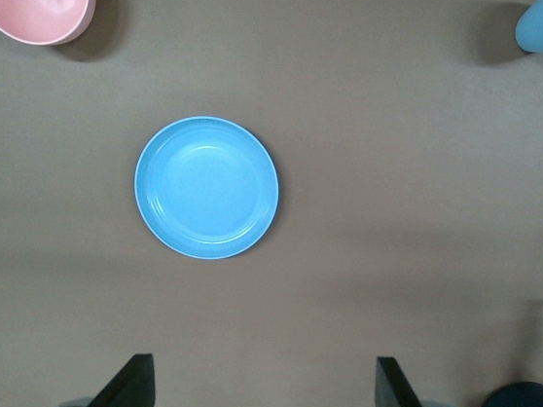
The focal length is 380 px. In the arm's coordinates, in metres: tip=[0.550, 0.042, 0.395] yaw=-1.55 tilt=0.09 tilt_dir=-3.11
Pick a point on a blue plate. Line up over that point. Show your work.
Blue plate: pixel (205, 175)
Spot straight below the gripper: (282, 212)
Gap right in the picture ≈ -0.108 m
Gap up in the picture ≈ 0.056 m
Picture right, in the arm's axes = (cos(yaw), sin(yaw)) = (cos(-1.55), sin(-1.55)) = (0.021, -1.000)
Picture up, in the arm's axes = (-sin(yaw), cos(yaw)) = (1.000, 0.021)
Move = gap right × picture right + gap up × picture up = -0.108 × (0.021, -1.000) + 0.056 × (1.000, 0.021) = (0.054, 0.109) m
Goal = tip + move = (0.550, 0.042) + (0.054, 0.109) = (0.604, 0.151) m
Length of the move = √(0.054² + 0.109²) = 0.122 m
Lined up already (within 0.02 m)? 0.122 ≥ 0.02, so no
